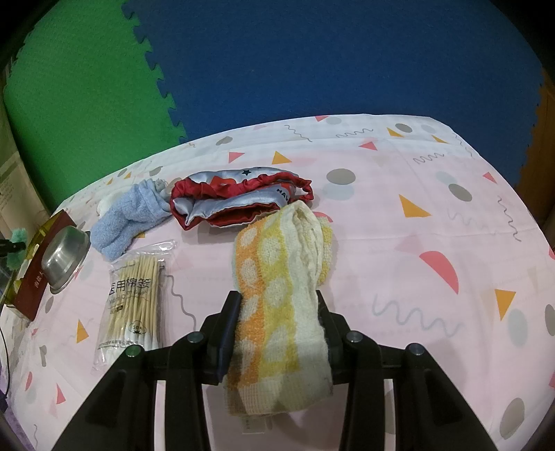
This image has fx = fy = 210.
<question>Work out which of the pink tablecloth at column 416, row 194 and the light blue sock at column 128, row 222 is closer to the camera.</question>
<answer>The closer one is the pink tablecloth.</answer>
<question>Which is the more faraway one, the spot at pixel column 211, row 280 or the spot at pixel column 437, row 284?</question>
<answer>The spot at pixel column 211, row 280 is the farther one.</answer>
<question>Tell me the distance between the camera and the spot at pixel column 104, row 243. Roughly is fine.</question>
<answer>Close to 7 inches.</answer>
<question>From where this photo was taken, how far away is the spot at pixel column 93, row 197? Roughly is fine.</question>
<answer>The camera is 15 inches from the spot at pixel column 93, row 197.</answer>
<question>Quick check: how far is the pink tablecloth at column 416, row 194 from the spot at pixel column 104, row 243? Roughly is fine.</question>
<answer>Close to 13 inches.</answer>
<question>Does the spot at pixel column 364, row 145 lie beyond 21 inches of the camera?</question>
<answer>no</answer>
